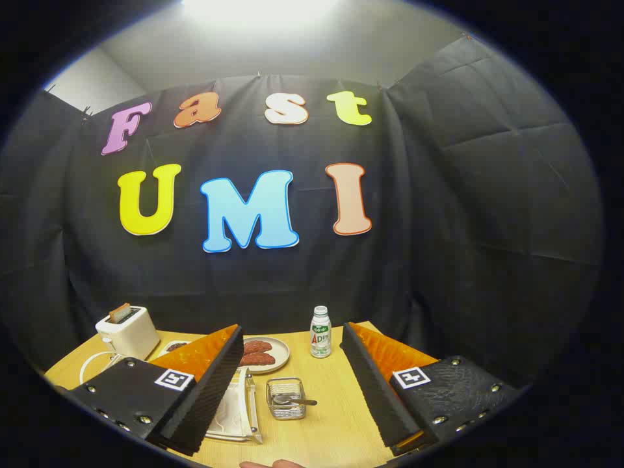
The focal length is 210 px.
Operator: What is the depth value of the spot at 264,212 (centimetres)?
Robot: ~69.2 cm.
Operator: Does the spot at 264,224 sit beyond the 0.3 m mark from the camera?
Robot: Yes.
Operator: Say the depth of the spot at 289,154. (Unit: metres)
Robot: ~0.712 m.
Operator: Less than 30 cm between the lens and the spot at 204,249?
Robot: No.
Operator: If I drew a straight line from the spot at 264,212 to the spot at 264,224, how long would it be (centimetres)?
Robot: ~4.7 cm.
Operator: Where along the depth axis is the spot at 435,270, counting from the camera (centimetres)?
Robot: ~70.3 cm.
